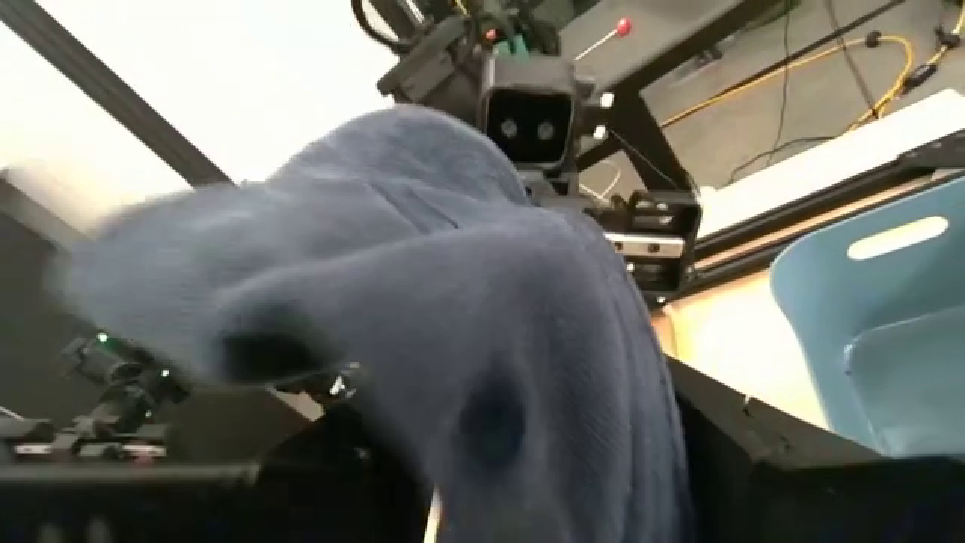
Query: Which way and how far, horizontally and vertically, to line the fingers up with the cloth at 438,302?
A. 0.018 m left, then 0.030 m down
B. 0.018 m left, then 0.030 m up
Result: B.
